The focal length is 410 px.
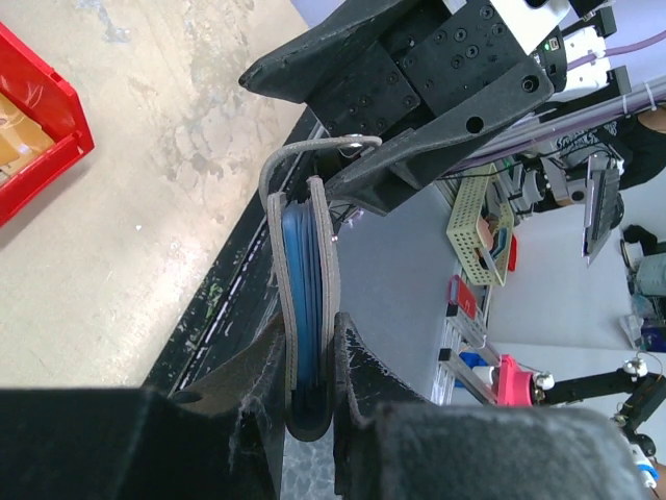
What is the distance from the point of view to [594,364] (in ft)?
7.917

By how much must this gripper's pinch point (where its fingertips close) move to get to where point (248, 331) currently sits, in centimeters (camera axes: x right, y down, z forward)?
(-11.0, 7.8, 38.4)

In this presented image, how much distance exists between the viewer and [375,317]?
2.425ft

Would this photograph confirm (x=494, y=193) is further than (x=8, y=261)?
Yes

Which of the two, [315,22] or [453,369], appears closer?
[315,22]

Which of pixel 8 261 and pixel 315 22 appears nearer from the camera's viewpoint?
pixel 8 261

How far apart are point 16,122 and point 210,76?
260 millimetres

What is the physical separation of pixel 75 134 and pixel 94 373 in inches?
8.97

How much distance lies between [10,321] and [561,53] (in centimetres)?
47.4

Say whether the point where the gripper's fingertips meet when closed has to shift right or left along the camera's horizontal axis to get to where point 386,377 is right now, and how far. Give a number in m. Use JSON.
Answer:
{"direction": "right", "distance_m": 0.019}

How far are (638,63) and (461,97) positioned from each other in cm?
71.1

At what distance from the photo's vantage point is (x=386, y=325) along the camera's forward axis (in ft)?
2.494

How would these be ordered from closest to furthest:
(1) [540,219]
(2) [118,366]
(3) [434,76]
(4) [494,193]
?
(3) [434,76] < (2) [118,366] < (4) [494,193] < (1) [540,219]

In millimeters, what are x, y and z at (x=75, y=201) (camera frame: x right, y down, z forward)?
(-265, -52, 404)

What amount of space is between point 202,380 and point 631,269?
336.4 centimetres

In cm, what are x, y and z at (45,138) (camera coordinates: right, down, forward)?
(-28.1, -11.1, 38.4)

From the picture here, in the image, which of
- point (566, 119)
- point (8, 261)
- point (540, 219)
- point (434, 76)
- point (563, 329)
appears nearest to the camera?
point (434, 76)

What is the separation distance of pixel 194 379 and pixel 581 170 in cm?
85.2

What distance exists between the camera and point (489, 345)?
1.057 metres

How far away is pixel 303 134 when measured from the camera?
2.268 ft

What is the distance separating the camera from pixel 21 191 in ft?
1.112

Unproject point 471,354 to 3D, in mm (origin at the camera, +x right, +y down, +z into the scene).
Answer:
(344, 260, 1040)

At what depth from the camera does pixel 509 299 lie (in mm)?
3127

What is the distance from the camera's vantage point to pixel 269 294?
567mm

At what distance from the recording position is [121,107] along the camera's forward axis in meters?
0.457

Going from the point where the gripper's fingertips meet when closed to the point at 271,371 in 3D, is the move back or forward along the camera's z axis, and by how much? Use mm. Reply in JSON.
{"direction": "back", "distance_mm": 59}

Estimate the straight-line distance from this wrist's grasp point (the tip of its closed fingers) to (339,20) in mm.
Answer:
125
